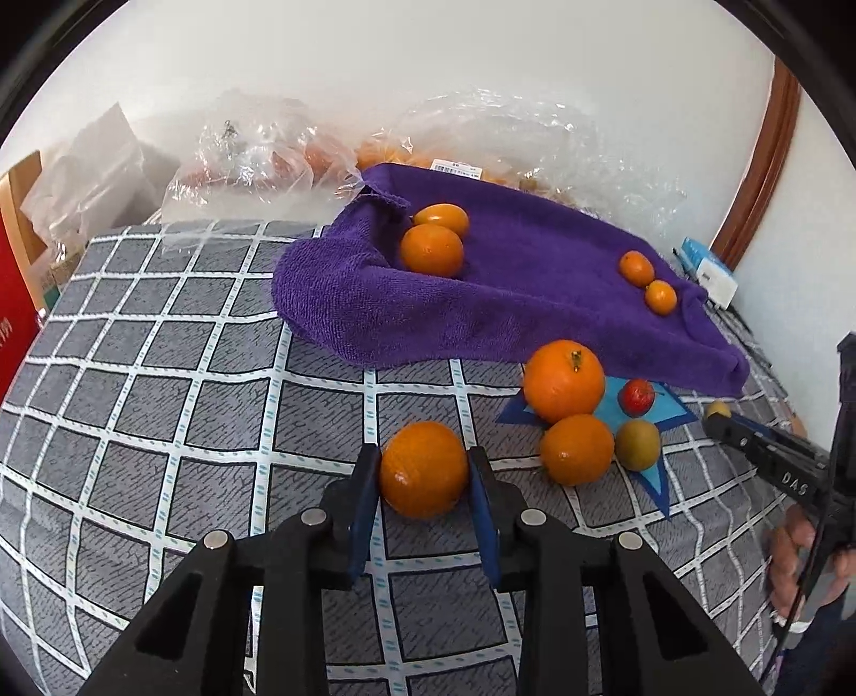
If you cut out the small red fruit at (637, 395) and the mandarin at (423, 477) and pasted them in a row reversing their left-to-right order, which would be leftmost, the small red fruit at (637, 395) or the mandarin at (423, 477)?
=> The small red fruit.
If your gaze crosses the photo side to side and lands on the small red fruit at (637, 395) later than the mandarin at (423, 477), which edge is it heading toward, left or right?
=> Right.
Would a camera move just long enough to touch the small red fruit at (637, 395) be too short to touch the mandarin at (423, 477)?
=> No.
